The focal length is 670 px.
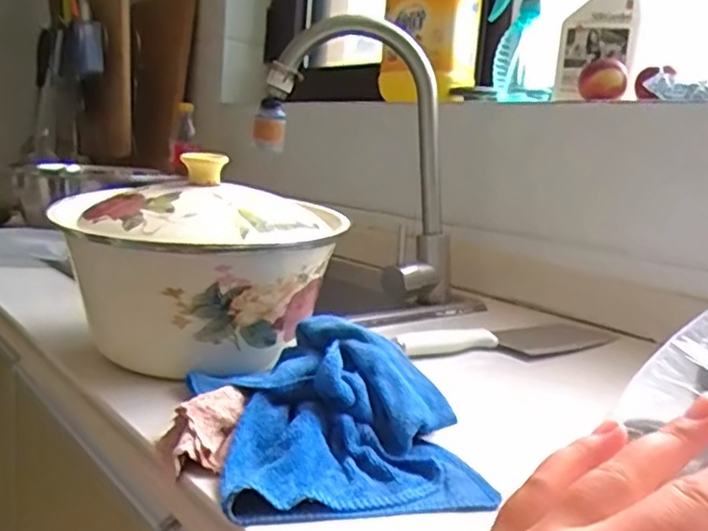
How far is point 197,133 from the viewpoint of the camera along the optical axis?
1364 millimetres

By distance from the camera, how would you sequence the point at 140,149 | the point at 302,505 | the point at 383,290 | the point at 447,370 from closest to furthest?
1. the point at 302,505
2. the point at 447,370
3. the point at 383,290
4. the point at 140,149

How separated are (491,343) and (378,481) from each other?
29.9 centimetres

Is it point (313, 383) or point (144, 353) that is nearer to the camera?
point (313, 383)

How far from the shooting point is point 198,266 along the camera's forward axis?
1.418 ft

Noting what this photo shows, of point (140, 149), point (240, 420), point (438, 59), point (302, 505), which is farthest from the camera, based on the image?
point (140, 149)

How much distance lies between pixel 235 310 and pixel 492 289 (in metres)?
0.487

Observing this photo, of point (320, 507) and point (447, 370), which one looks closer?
point (320, 507)

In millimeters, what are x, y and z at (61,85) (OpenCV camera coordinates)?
(-549, -338, 1253)

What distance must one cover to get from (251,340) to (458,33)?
24.82 inches

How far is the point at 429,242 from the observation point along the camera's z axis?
773 mm

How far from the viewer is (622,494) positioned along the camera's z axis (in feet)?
0.745

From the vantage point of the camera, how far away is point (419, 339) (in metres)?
0.587

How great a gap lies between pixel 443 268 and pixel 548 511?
1.811ft

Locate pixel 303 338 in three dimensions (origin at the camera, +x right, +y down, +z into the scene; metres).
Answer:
(-0.033, 0.048, 0.441)

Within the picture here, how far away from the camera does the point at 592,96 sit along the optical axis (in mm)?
754

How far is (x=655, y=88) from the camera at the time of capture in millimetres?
699

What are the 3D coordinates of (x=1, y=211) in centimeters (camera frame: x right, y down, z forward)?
(-61.5, -9.5, 116.3)

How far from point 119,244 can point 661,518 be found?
1.152ft

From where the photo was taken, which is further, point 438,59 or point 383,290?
point 438,59

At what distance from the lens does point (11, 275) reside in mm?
850

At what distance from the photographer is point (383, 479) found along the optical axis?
35.0 cm

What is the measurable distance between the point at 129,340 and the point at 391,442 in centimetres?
21.9
